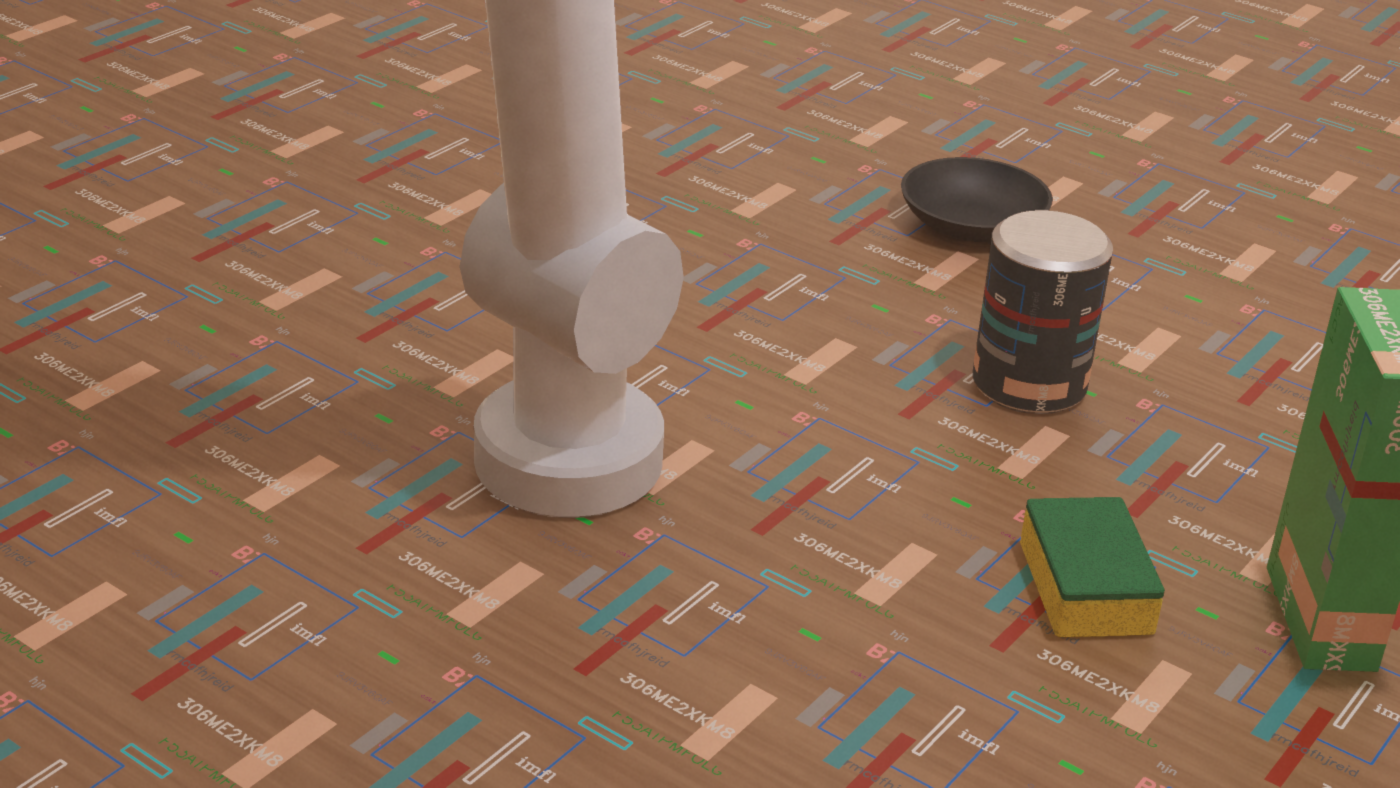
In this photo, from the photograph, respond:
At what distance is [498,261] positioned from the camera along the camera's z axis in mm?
1112

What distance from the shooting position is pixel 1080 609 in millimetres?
1084

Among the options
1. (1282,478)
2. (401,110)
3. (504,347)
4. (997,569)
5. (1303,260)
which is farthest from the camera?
(401,110)

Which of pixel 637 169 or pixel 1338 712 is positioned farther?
pixel 637 169

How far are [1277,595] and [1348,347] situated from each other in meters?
0.168

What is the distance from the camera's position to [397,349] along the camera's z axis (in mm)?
1307

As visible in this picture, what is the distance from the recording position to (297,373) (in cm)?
127.8

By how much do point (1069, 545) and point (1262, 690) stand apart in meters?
0.127

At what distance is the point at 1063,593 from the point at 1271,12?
0.968 m

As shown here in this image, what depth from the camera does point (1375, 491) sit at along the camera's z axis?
3.343 ft

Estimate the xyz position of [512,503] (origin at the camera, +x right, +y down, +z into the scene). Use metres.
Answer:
(-0.108, 0.063, 1.165)

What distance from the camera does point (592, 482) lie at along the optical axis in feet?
3.769

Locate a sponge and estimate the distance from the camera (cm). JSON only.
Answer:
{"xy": [1091, 567], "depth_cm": 109.7}

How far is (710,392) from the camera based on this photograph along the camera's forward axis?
128.3 centimetres

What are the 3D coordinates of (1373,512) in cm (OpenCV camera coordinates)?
(34.1, 6.0, 102.6)

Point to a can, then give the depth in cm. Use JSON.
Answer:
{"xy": [1041, 311], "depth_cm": 123.5}

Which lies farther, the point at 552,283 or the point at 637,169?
the point at 637,169

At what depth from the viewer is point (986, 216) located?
1492 millimetres

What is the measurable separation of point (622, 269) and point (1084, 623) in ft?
1.027
